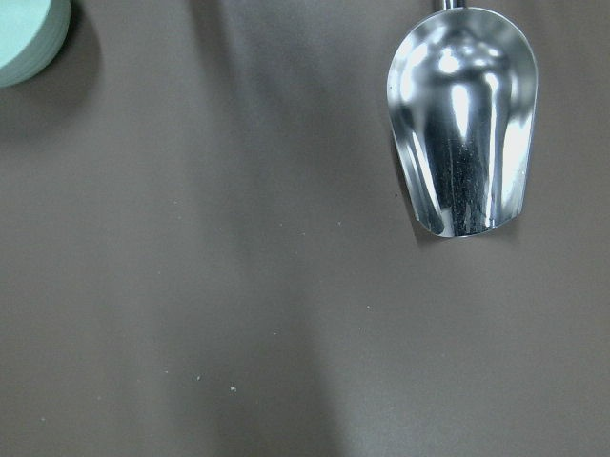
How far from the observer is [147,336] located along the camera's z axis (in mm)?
327

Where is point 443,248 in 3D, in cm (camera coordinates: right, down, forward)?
(9.8, 1.6, 31.3)

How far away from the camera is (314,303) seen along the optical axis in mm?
318

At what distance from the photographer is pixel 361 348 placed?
1.026ft

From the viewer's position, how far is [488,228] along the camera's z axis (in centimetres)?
29.7

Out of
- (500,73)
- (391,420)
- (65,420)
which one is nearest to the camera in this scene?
(500,73)

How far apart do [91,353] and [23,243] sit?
102 millimetres

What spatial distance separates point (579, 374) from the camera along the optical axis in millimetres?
298

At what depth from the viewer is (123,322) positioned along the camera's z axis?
0.330 meters

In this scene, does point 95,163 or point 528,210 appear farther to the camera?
point 95,163

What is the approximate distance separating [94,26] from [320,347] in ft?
1.009

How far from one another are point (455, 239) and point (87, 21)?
0.333 metres

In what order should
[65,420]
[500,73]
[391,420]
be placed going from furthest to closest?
[65,420]
[391,420]
[500,73]

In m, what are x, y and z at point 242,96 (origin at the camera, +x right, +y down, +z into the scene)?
(-0.048, -0.100, 0.336)

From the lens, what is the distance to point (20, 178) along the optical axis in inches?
13.63

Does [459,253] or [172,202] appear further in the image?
[172,202]

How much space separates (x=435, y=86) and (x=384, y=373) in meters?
0.200

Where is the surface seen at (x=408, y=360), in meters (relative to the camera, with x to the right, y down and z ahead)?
(0.072, 0.094, 0.309)

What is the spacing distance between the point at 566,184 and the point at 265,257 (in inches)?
8.65

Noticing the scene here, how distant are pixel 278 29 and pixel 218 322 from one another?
0.744ft

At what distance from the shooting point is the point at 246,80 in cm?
33.7

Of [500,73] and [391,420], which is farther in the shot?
[391,420]

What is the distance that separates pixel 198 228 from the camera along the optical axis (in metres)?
0.330
